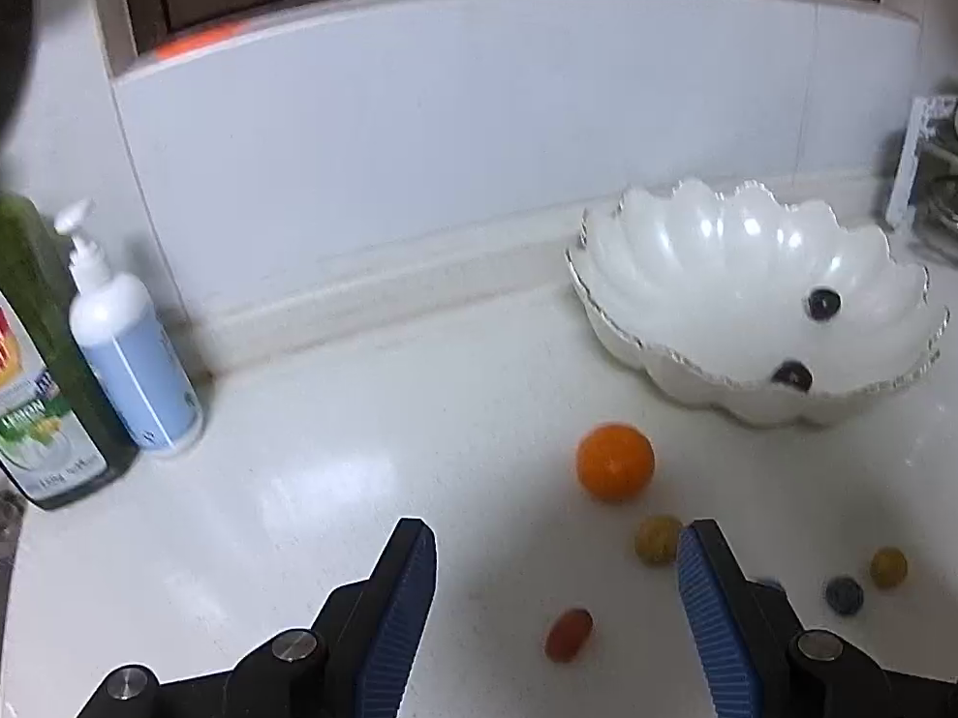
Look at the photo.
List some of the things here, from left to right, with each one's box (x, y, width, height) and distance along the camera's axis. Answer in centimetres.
- white pump bottle: [54, 201, 148, 256]; 28.6 cm
- small brown round fruit: [543, 608, 50, 55]; 26.6 cm
- white scalloped bowl: [568, 180, 381, 246]; 47.1 cm
- orange fruit: [576, 423, 79, 79]; 32.1 cm
- yellow-green fruit: [634, 515, 49, 51]; 29.7 cm
- blueberry: [770, 360, 43, 32]; 37.6 cm
- blueberry: [805, 287, 36, 35]; 44.2 cm
- blueberry: [823, 576, 41, 41]; 27.0 cm
- yellow-green fruit: [869, 547, 40, 43]; 27.6 cm

